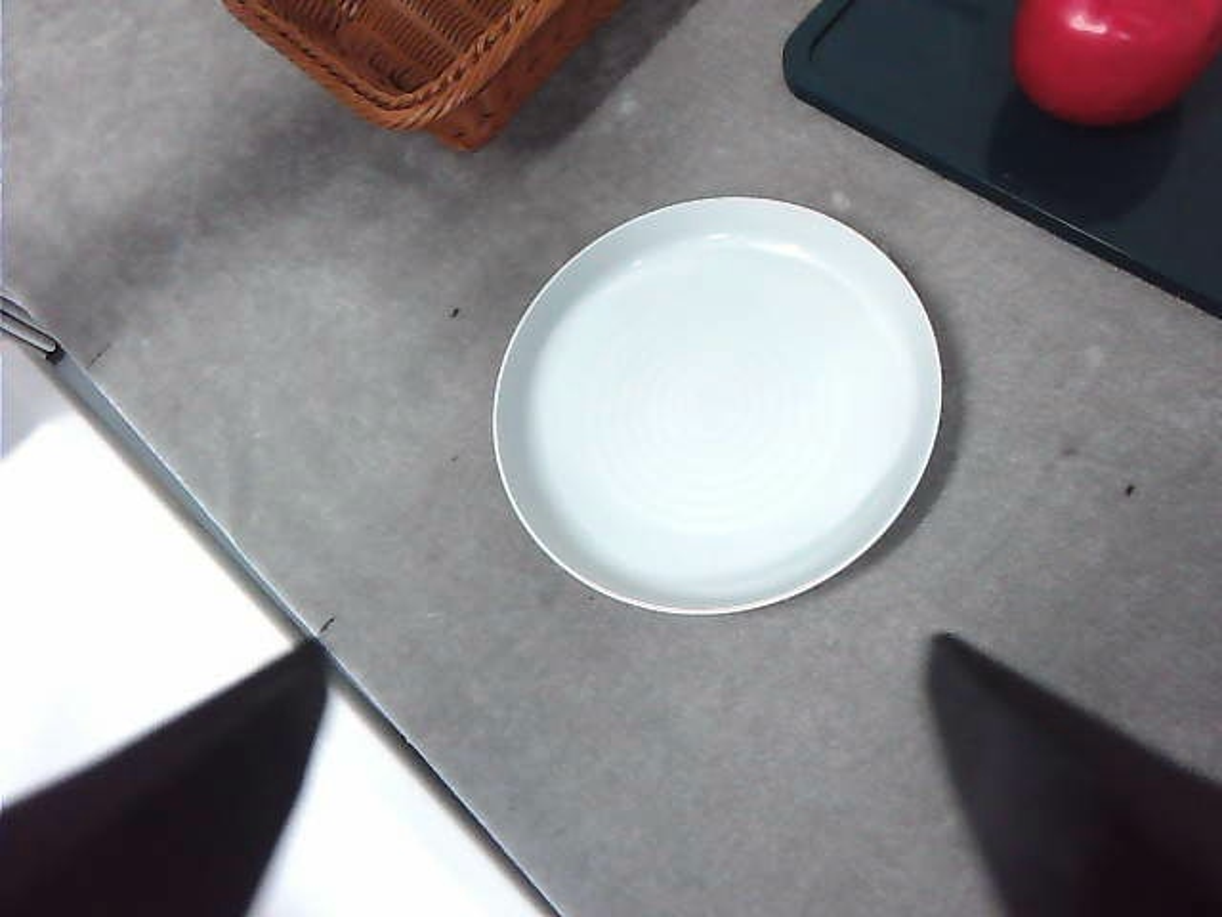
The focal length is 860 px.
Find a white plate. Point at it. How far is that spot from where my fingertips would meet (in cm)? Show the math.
Where the fingertips would meet: at (633, 662), depth ~ 12.3 cm
White plate: at (718, 386), depth ~ 37.0 cm
Forward = object depth - fingertip depth = 37.0 - 12.3 = 24.7 cm
Right of the fingertips ~ 3.9 cm
Down from the fingertips ~ -6.0 cm
Distance = sqrt(forward**2 + right**2 + down**2) = sqrt(24.7**2 + 3.9**2 + (-6.0)**2) = 25.7 cm
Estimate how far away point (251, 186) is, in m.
0.492
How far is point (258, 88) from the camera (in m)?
0.518
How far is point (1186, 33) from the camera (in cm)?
31.0
